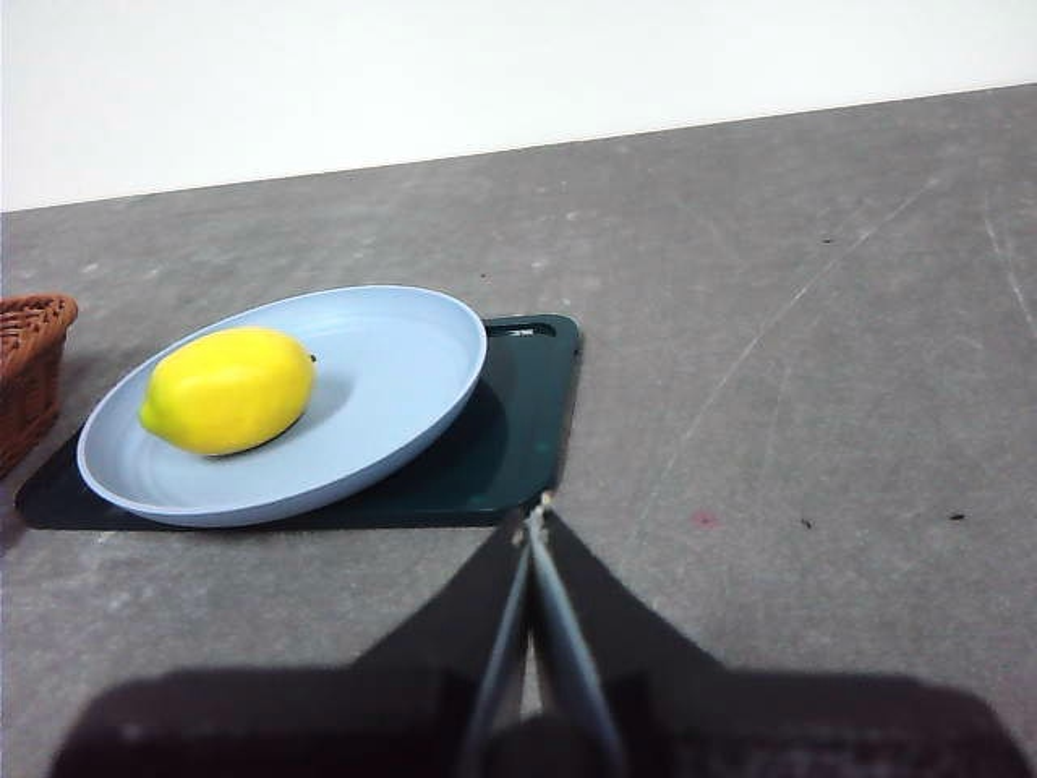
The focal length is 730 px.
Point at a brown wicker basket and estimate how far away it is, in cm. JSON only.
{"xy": [34, 320], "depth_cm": 41.8}
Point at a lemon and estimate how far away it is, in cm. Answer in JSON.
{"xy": [232, 388], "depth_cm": 33.6}
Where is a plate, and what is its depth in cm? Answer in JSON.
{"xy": [397, 349], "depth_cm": 41.8}
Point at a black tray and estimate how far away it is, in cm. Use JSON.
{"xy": [491, 465], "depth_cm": 33.1}
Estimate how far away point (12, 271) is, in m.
0.679
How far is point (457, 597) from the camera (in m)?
0.095
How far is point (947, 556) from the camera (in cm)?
25.8
